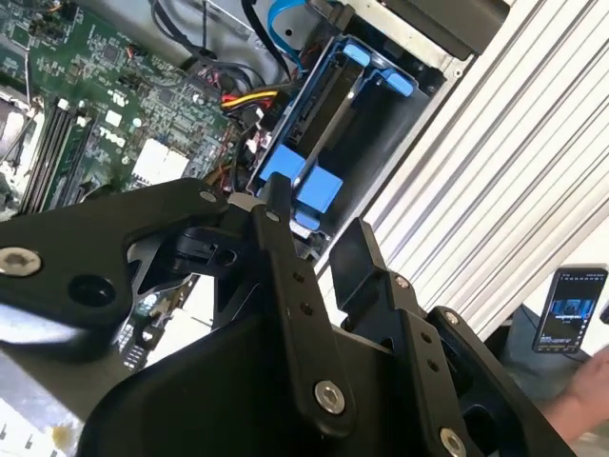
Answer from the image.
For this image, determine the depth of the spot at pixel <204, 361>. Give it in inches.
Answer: ~2.7 in
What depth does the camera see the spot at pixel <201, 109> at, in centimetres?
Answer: ~36.5 cm
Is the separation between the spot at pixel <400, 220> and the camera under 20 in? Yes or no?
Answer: Yes
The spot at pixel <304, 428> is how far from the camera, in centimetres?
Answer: ~5.8 cm
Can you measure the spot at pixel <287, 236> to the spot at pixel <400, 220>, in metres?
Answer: ~0.348 m
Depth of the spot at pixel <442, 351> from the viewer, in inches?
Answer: ~3.6 in
